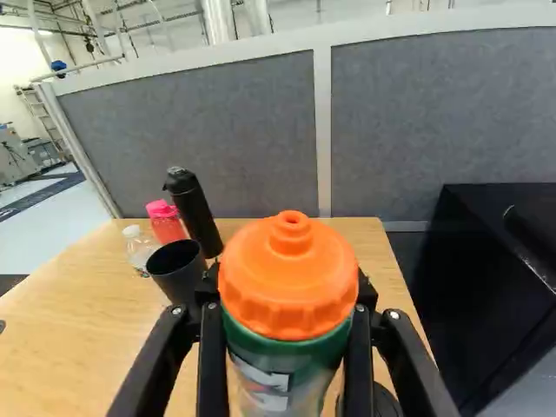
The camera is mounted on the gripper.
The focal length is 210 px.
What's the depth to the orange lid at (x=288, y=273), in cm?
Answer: In this image, the depth of the orange lid at (x=288, y=273) is roughly 8.7 cm.
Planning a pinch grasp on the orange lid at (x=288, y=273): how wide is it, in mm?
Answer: The width across the orange lid at (x=288, y=273) works out to 62 mm.
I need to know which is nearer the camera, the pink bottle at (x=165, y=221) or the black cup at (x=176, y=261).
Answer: The nearer to the camera, of the pink bottle at (x=165, y=221) and the black cup at (x=176, y=261), is the black cup.
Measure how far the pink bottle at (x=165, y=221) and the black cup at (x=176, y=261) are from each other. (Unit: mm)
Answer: In the real scene, the pink bottle at (x=165, y=221) and the black cup at (x=176, y=261) are separated by 180 mm, point to point.
